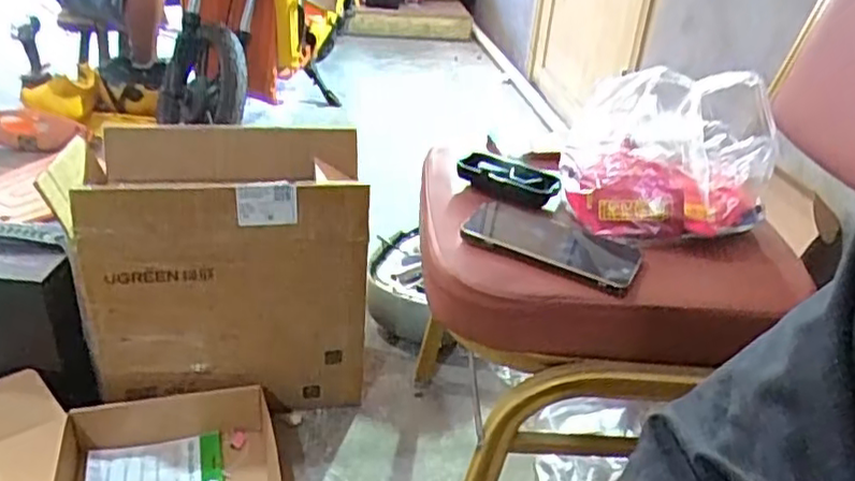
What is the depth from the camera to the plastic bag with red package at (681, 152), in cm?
72.0
